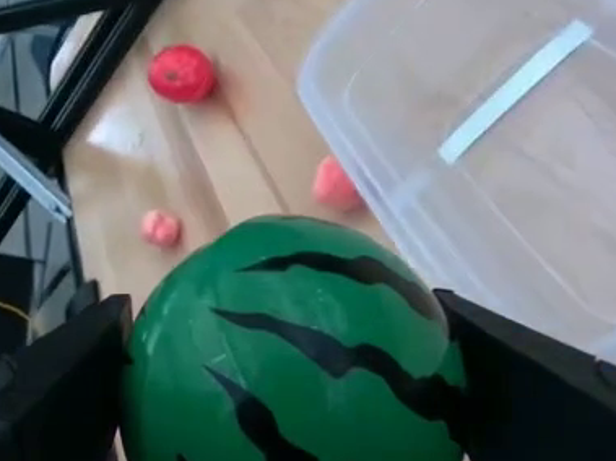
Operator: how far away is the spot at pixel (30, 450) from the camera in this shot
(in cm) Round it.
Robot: Roughly 6 cm.
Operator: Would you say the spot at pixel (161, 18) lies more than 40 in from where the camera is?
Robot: no
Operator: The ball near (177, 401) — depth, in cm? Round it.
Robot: That's 7 cm.
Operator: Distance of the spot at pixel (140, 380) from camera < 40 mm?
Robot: no
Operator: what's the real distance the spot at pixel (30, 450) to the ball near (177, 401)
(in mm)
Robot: The distance is about 20 mm.
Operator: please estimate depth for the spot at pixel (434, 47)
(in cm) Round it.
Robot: I'd estimate 30 cm.
